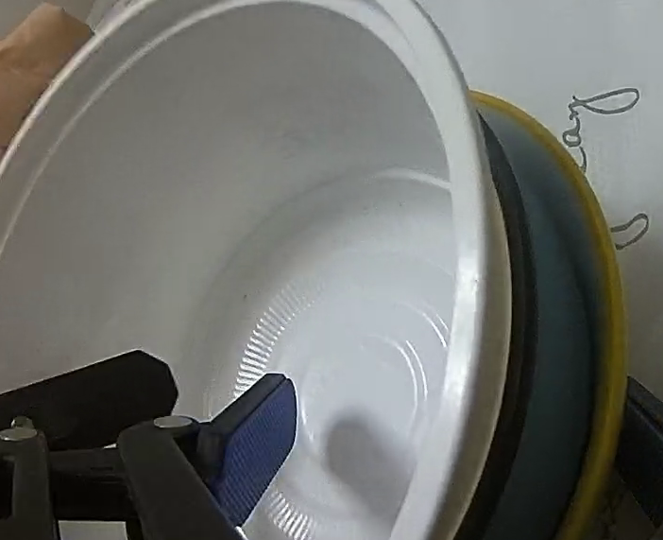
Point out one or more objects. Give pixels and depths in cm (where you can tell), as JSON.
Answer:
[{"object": "blue bowl", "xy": [558, 266]}, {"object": "white plastic bowl", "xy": [246, 171], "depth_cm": 15.2}, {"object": "yellow plate", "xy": [612, 266]}]

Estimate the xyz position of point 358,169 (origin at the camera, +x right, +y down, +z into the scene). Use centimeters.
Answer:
(0.5, -2.0, 14.3)

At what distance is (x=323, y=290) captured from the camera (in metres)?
0.153

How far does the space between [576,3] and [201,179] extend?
154 millimetres

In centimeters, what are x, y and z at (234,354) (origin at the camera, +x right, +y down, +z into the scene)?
(-2.3, 2.0, 16.5)

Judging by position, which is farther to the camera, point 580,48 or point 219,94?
point 580,48

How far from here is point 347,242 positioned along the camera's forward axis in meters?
0.150

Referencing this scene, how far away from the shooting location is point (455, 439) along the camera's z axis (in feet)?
0.251

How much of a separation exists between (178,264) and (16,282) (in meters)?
0.040

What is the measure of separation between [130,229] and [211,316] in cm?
2.8

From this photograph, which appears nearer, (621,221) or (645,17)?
(621,221)

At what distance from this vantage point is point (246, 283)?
163 mm

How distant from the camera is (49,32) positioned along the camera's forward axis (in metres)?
0.980

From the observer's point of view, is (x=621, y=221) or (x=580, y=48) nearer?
(x=621, y=221)

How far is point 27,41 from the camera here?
95.8 cm

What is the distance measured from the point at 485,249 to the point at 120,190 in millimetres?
101

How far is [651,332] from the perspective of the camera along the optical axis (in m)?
0.153

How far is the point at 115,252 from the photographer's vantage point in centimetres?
16.0
